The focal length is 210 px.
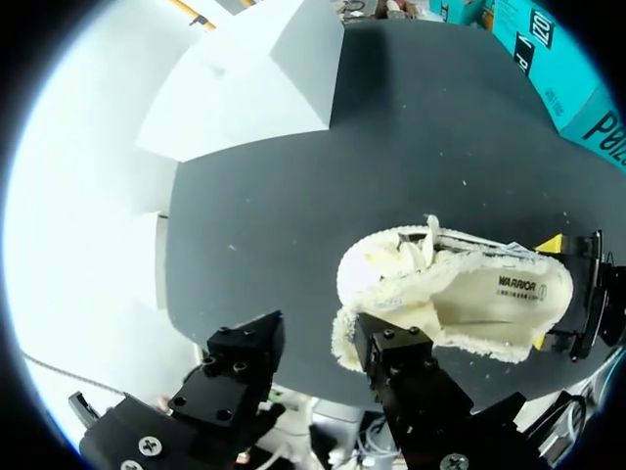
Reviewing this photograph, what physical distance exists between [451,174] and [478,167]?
0.129 feet

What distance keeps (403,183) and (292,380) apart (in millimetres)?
296

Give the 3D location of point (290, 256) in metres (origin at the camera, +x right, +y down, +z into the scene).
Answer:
(-0.035, 0.019, 0.257)

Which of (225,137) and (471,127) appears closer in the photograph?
(471,127)

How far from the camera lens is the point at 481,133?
0.169 m

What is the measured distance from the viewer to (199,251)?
13.25 inches

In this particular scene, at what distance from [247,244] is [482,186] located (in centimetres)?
31.4

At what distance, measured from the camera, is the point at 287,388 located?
0.818 feet

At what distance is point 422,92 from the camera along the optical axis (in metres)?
0.199

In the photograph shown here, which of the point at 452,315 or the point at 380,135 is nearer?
the point at 452,315

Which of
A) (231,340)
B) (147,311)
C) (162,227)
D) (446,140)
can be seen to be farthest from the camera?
(147,311)

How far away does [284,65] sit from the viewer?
0.452ft

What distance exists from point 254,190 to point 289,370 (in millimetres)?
265

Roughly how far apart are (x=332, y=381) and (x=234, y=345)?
8.35 inches

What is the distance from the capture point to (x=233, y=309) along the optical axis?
294 mm

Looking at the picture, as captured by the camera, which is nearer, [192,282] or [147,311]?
[192,282]

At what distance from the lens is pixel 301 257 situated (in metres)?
0.251

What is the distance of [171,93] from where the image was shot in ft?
0.473

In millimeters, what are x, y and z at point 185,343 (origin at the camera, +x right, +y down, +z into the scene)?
(-1046, 803, 1227)

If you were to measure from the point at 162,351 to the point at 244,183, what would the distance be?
1.509 meters

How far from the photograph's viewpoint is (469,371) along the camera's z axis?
0.516ft

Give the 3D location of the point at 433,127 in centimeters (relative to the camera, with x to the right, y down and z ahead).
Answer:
(13.9, -13.6, 19.5)

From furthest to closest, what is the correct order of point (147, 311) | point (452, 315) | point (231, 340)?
point (147, 311) → point (452, 315) → point (231, 340)
